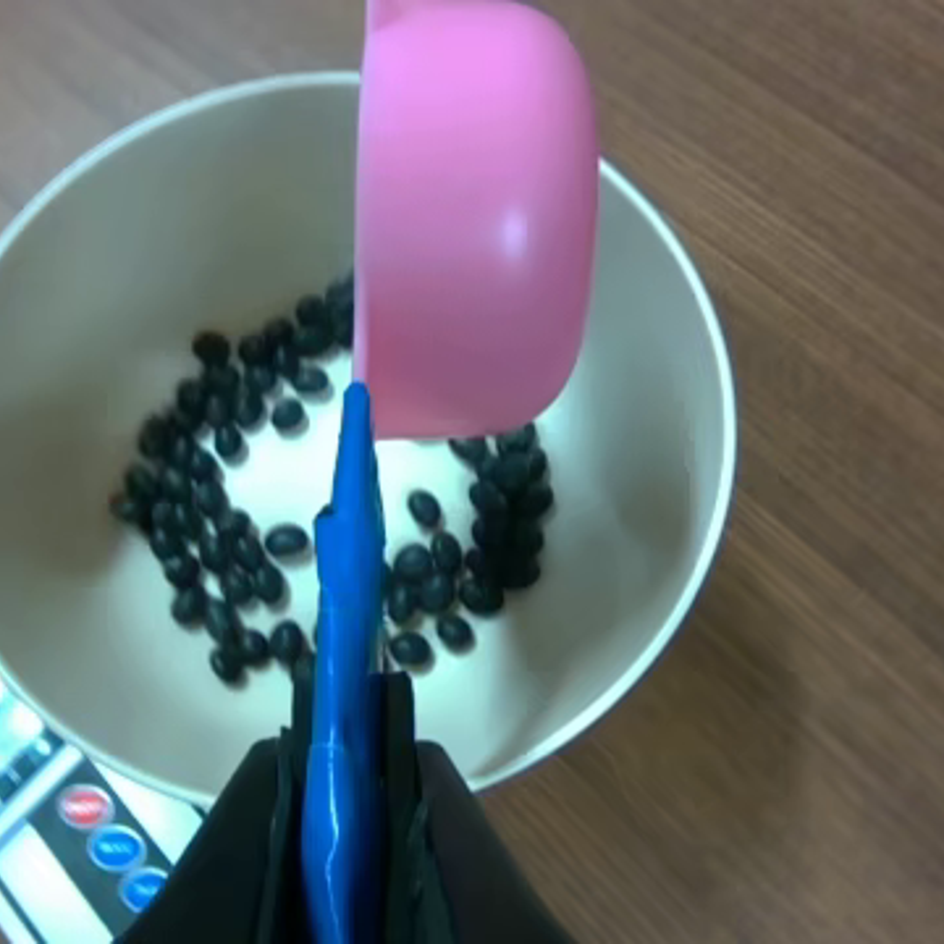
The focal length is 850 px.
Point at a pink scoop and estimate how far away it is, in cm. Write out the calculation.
Location: (478, 140)
Endpoints: (357, 218), (593, 218)
Apparent size = 593 − 357 = 236 px
Real size ≈ 3.4 cm
Depth = focal length × real size ÷ apparent size = 850 × 3.4 ÷ 236 = 12.2 cm
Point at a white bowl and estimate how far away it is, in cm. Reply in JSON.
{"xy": [187, 232], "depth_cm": 22.7}
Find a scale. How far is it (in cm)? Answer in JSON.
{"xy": [64, 840], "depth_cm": 22.9}
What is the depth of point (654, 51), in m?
0.331
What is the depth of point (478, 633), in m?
0.217
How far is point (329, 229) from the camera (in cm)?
23.7
